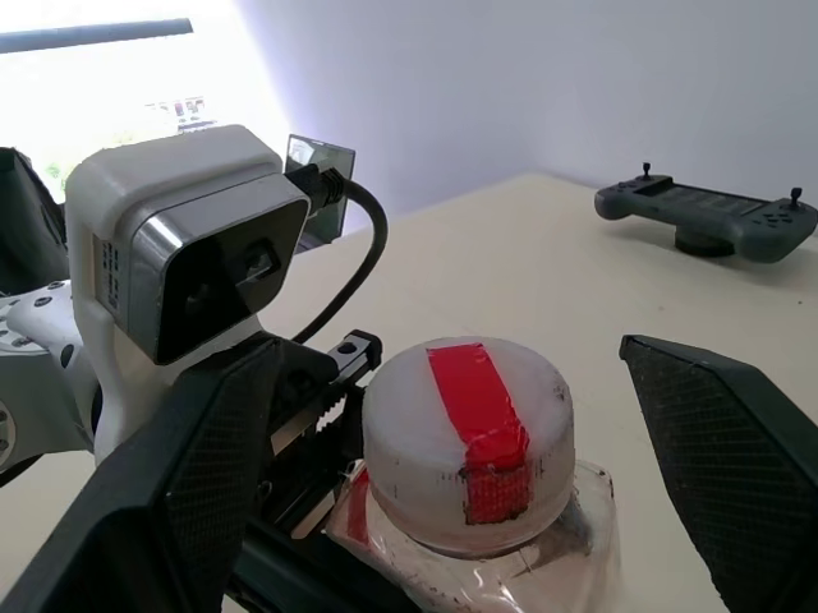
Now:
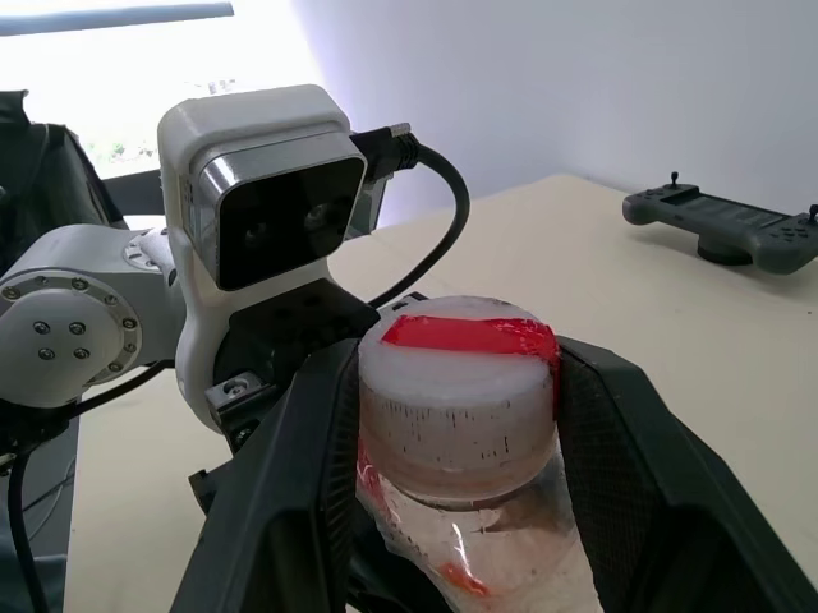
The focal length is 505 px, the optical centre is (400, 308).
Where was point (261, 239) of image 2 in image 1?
moved
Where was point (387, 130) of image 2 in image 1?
moved
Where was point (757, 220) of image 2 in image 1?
[736, 207]
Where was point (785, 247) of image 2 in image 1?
[769, 233]
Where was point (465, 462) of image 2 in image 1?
moved
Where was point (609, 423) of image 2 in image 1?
on the gripper
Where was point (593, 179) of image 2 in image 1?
[563, 176]
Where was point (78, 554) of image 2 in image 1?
out of view
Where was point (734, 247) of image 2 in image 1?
[714, 237]
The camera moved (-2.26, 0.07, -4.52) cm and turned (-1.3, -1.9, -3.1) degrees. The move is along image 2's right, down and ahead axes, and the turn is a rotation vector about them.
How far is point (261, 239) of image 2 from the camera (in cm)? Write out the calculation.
Same point in image 1: it moved, so can't triangulate
Depth ≈ 13.1 cm
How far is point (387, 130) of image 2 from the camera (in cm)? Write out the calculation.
Same point in image 1: it moved, so can't triangulate
Depth ≈ 15.8 cm
